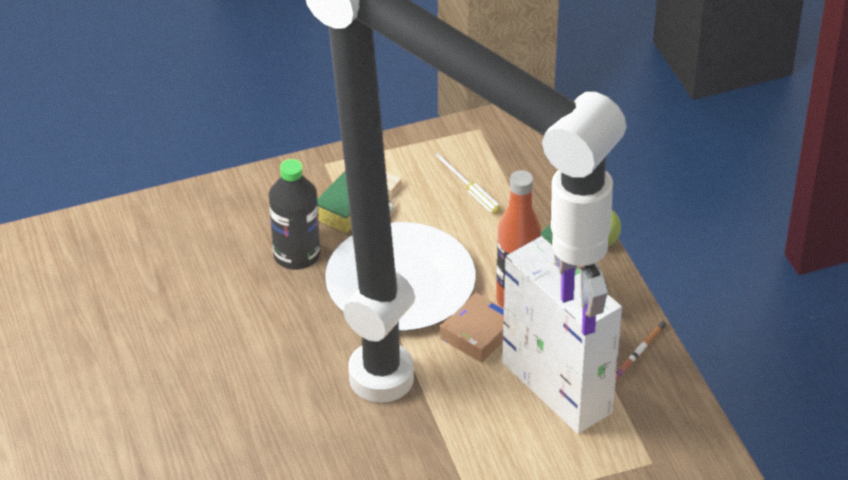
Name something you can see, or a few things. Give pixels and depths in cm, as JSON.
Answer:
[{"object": "box", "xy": [475, 327], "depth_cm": 298.3}, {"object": "screwdriver", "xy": [476, 191], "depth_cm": 319.3}]

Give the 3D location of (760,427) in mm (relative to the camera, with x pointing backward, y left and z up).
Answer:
(-4076, -634, -353)

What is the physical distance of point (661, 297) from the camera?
14.161 feet

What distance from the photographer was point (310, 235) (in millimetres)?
3067

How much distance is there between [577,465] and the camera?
9.335ft

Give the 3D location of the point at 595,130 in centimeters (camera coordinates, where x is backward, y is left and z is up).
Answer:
(-239.4, -19.0, 12.1)

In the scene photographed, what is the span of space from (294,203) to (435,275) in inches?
9.15

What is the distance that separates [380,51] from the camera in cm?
485.9

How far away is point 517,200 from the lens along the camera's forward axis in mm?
2909

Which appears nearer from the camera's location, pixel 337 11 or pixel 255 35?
pixel 337 11

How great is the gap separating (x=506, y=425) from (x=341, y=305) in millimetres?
304

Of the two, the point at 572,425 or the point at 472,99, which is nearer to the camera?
the point at 572,425

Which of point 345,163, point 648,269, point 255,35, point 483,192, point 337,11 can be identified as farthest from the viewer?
point 255,35

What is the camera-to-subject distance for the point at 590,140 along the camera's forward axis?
2.39 metres

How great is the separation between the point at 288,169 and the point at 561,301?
46.8 cm

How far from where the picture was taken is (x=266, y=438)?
2881 millimetres

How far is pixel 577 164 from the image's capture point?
2410 mm

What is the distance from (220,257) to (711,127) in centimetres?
182.2
